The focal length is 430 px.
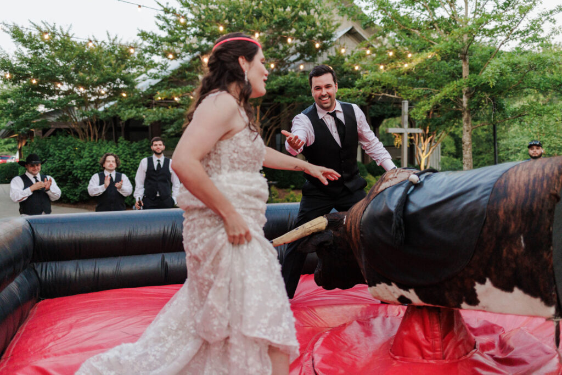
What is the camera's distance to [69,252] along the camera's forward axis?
4.08 meters

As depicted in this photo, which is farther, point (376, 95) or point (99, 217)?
point (376, 95)

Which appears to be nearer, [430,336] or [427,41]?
[430,336]

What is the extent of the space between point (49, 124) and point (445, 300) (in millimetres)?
15890

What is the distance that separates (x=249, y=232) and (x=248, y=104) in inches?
22.0

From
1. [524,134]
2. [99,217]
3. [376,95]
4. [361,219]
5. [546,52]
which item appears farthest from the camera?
[524,134]

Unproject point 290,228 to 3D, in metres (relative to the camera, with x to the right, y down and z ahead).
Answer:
(0.10, 0.45, 4.67)

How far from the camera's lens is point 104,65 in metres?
14.1

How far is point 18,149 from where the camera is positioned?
19531 millimetres

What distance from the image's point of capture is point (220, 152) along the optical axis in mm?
1780

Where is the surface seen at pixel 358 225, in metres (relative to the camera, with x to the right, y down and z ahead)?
(0.41, 0.20, 2.26)

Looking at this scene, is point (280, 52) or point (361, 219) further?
point (280, 52)

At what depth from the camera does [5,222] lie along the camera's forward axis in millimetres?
3570

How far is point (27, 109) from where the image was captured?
14.4 meters

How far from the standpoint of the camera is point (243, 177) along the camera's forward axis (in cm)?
183

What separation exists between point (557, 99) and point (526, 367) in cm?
1764

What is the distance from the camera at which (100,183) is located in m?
6.24

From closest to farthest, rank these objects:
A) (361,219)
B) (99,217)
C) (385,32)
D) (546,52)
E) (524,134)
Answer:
1. (361,219)
2. (99,217)
3. (546,52)
4. (385,32)
5. (524,134)

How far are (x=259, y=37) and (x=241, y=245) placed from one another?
11.5 meters

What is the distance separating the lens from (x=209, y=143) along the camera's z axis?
1660 mm

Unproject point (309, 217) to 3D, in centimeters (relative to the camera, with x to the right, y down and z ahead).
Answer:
(23, 24, 347)

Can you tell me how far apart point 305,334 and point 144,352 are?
1.23m

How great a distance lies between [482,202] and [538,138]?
1669cm
